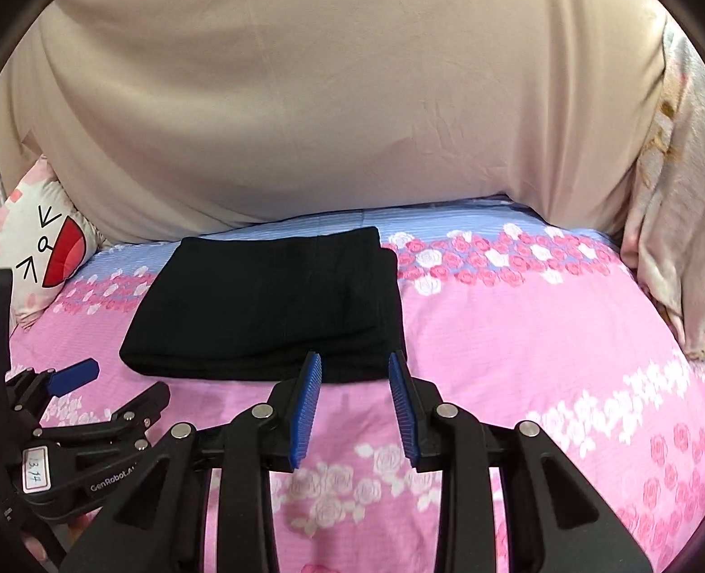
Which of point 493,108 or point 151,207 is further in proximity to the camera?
point 151,207

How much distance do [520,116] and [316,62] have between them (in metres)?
0.28

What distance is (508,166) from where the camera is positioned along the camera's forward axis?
357mm

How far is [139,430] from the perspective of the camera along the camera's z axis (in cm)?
9.9

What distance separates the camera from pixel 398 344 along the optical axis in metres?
0.23

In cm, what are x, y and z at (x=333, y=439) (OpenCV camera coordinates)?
(-1.5, 12.0, 19.4)

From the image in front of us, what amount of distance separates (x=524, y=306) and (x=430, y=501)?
0.794 ft

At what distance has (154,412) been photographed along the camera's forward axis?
0.12 metres

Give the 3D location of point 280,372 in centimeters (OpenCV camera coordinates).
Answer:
(-6.4, 7.7, 23.4)

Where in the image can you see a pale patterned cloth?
[667,219]

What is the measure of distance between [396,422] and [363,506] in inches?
2.90

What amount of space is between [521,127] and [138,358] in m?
0.57

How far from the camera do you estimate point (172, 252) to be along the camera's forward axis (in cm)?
46.9

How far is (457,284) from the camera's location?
12.82 inches

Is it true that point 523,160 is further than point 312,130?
Yes

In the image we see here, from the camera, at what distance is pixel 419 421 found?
0.07m

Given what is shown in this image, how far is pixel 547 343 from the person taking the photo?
0.784 feet

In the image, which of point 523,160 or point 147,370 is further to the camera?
point 523,160
